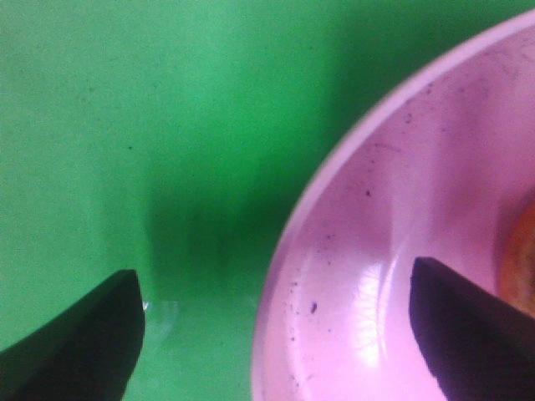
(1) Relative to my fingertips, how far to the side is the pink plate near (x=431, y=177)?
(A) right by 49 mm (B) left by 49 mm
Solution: (A)
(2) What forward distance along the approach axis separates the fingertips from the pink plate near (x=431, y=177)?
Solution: 16 mm
